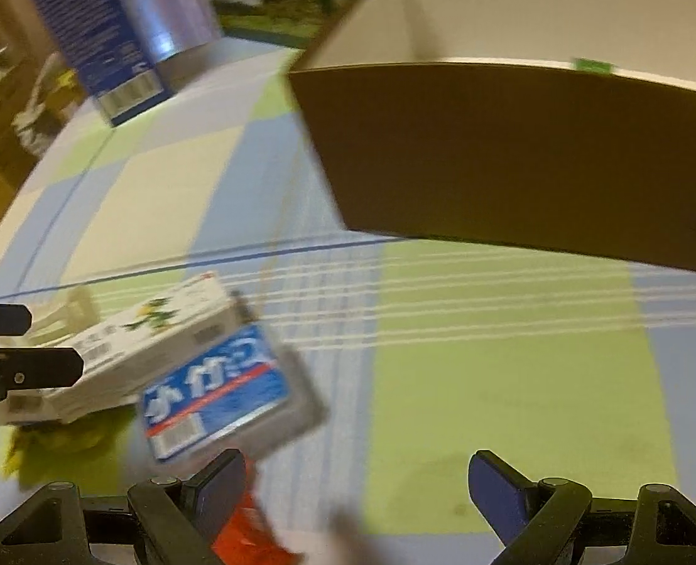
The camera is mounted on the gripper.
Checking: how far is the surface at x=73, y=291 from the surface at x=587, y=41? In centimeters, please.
The distance is about 46.5 centimeters.
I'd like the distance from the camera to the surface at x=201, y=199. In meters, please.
Roughly 0.375 meters.
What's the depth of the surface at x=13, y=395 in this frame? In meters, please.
Around 0.237 meters.
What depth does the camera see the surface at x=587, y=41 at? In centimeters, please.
Around 35.1 centimeters.
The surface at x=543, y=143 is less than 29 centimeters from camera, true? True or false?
true
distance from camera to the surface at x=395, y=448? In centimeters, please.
It's 21.0 centimeters away.
